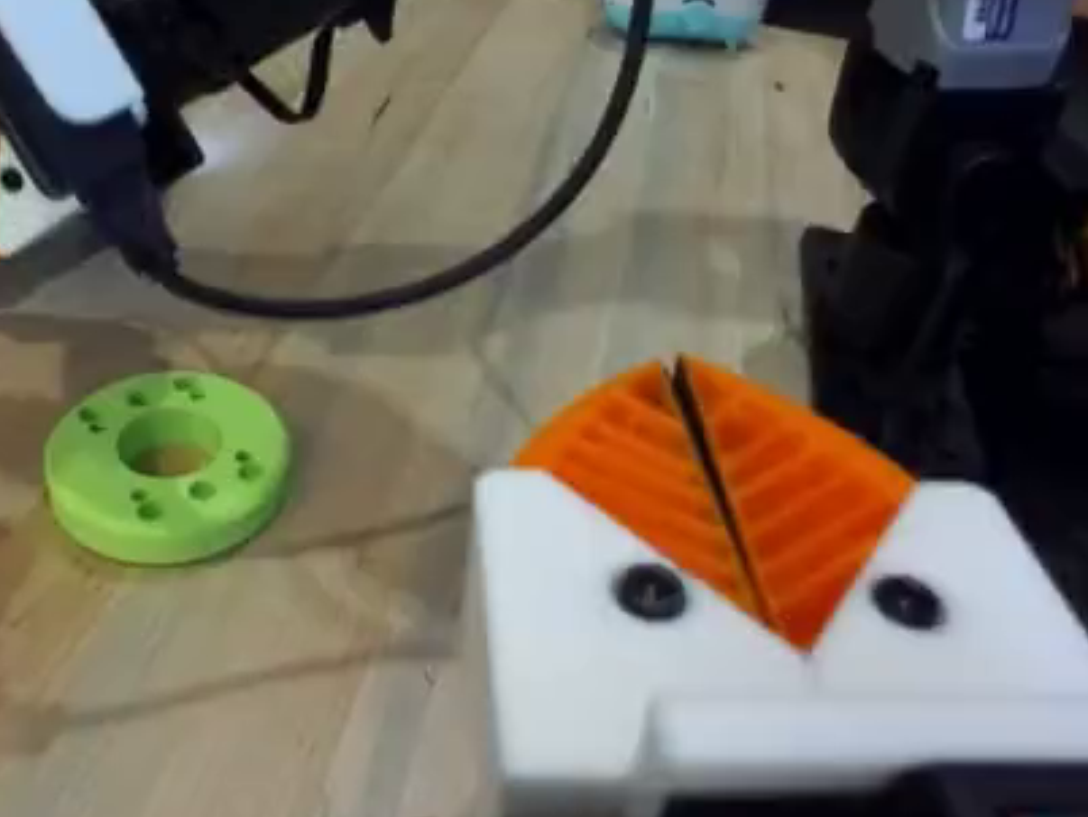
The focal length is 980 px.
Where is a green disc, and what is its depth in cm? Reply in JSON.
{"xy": [169, 445], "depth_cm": 38.6}
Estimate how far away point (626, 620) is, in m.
0.111
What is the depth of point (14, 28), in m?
0.222
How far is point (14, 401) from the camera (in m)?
0.403
